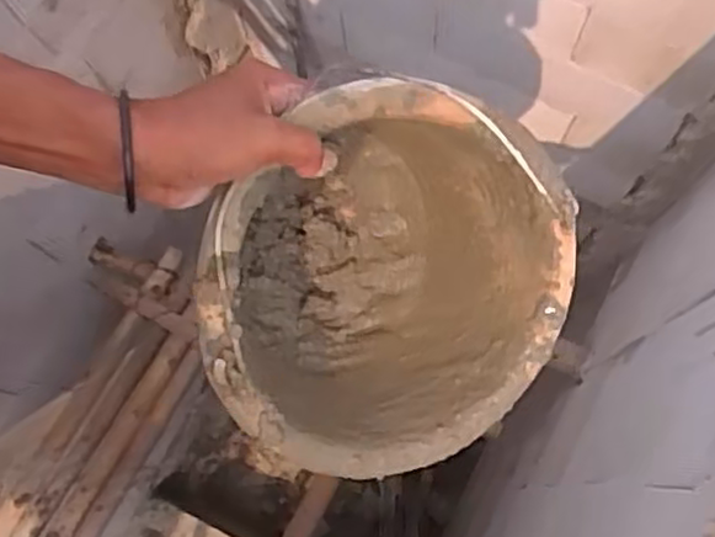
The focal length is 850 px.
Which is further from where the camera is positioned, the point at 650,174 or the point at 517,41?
the point at 650,174

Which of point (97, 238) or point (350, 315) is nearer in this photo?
point (350, 315)

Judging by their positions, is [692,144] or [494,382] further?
[692,144]

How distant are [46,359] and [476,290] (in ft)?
6.47

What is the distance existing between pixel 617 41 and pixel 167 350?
1.29 meters

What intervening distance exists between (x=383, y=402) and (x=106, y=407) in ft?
5.49

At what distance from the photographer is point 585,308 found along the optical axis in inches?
105.30

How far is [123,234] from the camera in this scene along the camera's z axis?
7.550ft

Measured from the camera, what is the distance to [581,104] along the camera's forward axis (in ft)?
6.22

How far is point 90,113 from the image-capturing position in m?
0.41

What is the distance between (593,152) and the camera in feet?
6.86

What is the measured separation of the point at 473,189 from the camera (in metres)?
0.60

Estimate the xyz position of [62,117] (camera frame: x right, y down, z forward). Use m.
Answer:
(-0.142, -0.072, 0.411)

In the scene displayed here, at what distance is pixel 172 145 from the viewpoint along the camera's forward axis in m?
0.43

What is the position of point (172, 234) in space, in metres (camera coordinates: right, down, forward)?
(-0.494, -0.091, 2.286)

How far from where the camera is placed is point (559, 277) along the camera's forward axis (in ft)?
1.87

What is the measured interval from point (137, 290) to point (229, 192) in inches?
70.93

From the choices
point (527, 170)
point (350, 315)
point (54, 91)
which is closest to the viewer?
point (54, 91)

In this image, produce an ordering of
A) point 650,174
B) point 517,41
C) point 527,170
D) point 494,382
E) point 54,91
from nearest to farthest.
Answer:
point 54,91
point 527,170
point 494,382
point 517,41
point 650,174

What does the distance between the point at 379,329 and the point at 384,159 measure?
0.433 ft

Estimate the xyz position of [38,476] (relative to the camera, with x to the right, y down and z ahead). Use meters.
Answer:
(-0.786, 0.512, 2.113)

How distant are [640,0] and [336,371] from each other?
3.645ft

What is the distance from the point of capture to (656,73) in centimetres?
163.3
